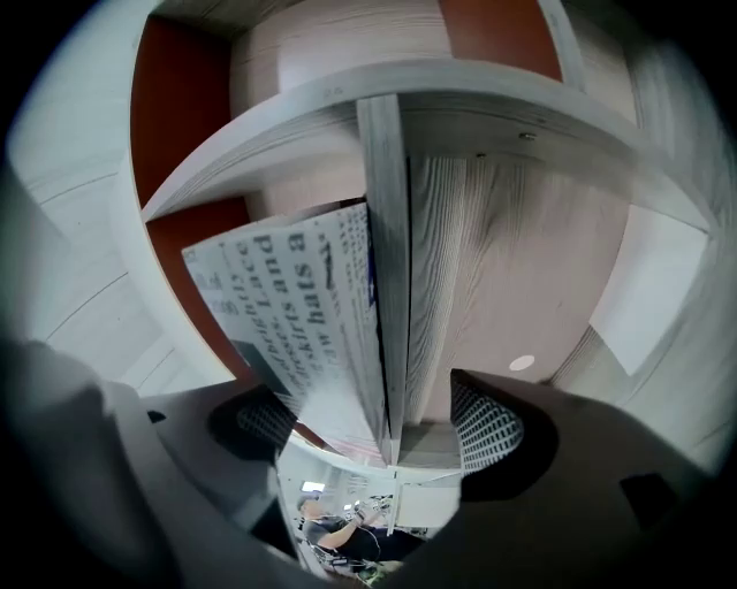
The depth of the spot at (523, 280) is 0.18 m.
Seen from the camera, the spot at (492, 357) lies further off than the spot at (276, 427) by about 0.19 m.
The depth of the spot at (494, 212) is 0.15 m.
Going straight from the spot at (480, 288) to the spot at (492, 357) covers 0.15 m.
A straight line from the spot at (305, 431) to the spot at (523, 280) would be 0.52 m long.
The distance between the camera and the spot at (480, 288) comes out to 0.20 m.
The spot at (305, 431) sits 0.33 m from the camera.
